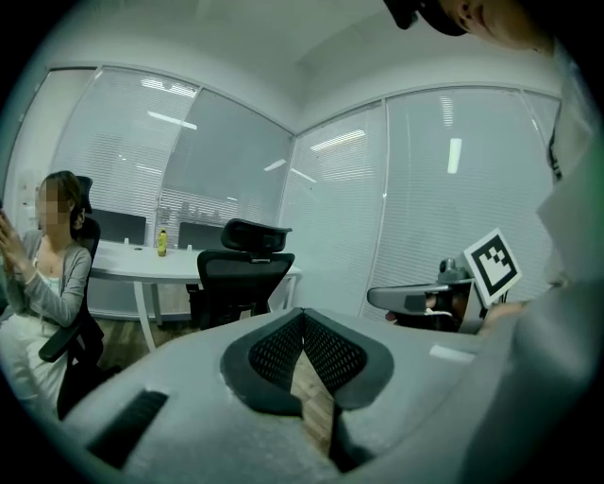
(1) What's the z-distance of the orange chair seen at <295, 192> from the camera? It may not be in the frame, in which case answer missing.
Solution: missing
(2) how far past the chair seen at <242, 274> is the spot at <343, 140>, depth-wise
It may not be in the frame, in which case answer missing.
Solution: 0.52 metres
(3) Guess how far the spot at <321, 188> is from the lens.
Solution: 1.27 metres
